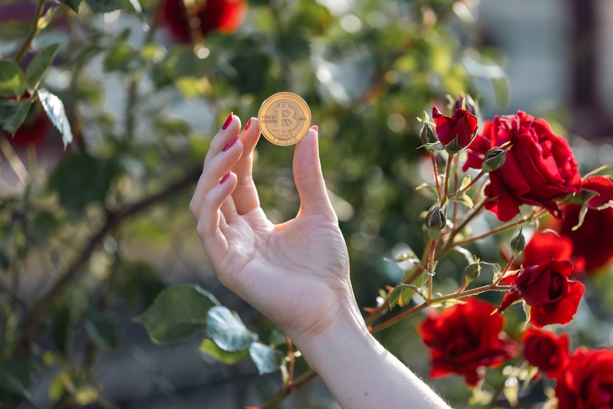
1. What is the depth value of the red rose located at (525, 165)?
67.6cm.
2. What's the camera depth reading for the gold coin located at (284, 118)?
72.6cm.
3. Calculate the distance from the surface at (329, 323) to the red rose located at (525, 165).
18.1cm.
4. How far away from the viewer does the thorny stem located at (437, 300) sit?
68.6cm.
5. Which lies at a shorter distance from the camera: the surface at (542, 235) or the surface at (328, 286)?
The surface at (328, 286).
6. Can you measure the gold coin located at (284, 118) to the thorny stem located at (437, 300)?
18.0cm.
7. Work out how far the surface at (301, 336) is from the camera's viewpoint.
69.0cm.
